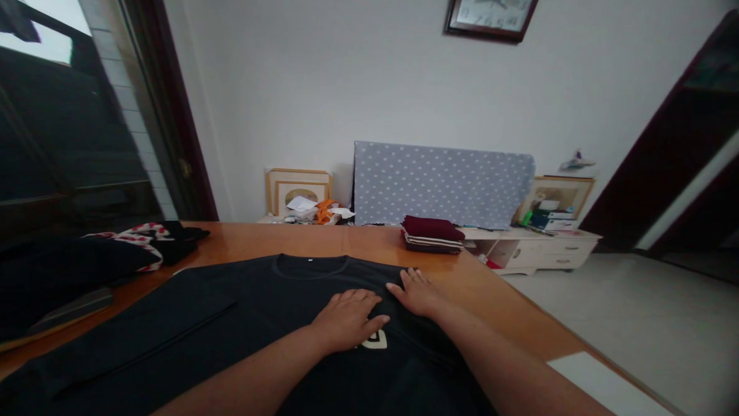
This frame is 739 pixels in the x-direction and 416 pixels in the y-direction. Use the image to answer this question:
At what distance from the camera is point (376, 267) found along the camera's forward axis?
1.756ft

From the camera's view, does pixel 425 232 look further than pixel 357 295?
Yes

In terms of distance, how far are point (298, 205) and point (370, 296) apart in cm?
125.2

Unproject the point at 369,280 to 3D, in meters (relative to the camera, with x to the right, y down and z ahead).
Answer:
(-0.001, 0.238, 0.477)

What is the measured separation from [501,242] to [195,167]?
87.21 inches

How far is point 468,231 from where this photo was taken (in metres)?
1.615

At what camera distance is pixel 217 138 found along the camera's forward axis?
133.6 cm

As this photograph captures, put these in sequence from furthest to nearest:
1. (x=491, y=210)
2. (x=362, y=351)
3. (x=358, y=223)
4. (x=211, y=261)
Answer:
(x=491, y=210) > (x=358, y=223) > (x=211, y=261) > (x=362, y=351)

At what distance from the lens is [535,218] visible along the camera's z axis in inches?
72.79

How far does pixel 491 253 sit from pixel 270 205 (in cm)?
191.7

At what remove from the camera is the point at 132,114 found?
3.458 feet

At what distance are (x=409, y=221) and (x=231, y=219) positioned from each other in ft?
5.220

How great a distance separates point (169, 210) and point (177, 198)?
0.592 feet

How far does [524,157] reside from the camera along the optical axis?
1467 mm

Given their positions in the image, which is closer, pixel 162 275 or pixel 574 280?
pixel 162 275

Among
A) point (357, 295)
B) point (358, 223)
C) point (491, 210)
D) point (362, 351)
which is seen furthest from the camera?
point (491, 210)

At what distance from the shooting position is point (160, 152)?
1.121m

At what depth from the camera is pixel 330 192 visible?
157.2 cm

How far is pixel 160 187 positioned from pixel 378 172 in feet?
4.702

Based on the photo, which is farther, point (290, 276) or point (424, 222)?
point (424, 222)

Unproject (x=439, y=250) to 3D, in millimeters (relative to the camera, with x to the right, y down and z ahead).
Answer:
(240, 196, 672)

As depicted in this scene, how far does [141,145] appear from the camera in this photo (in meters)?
1.137

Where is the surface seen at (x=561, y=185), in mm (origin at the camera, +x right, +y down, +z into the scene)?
(1816, -281, 1936)
